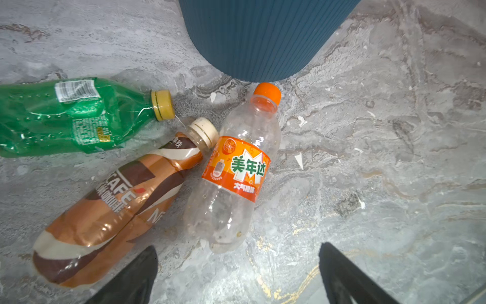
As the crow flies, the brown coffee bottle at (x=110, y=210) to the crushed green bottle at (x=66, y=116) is 0.101 meters.
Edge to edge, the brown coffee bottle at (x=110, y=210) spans 0.052 meters.
